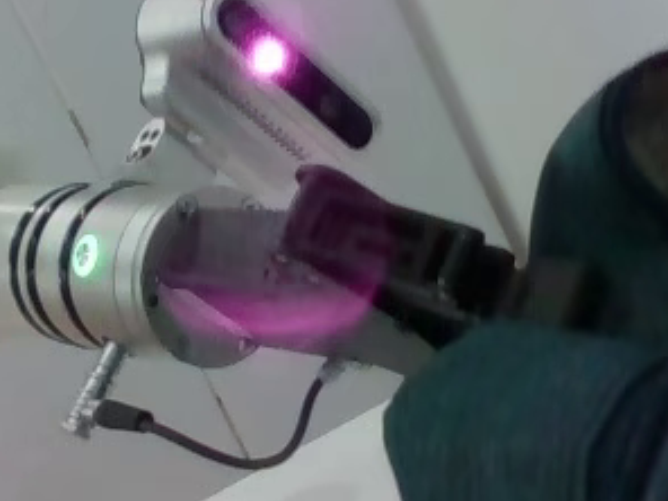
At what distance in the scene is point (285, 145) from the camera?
43.5 centimetres

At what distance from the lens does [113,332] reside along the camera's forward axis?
379mm

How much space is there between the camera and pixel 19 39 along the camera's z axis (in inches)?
54.17

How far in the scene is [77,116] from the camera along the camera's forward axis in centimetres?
139.2

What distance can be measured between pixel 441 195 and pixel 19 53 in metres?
0.462

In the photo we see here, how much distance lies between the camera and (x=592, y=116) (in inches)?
10.66

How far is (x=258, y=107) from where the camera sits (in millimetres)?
427

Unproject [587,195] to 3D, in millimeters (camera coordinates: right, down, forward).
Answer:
(51, -11, 275)

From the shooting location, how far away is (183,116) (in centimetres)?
42.5

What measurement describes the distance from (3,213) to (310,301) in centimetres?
14.5

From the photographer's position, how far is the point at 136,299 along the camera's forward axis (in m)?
0.362

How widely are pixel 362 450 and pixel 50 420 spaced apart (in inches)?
29.23

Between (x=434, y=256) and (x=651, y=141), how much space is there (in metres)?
0.056

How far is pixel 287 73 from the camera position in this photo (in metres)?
0.426

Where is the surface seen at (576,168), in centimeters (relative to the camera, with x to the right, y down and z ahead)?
(4.9, -1.7, 27.5)

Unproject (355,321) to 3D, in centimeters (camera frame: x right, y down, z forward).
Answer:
(0.5, 1.6, 31.8)
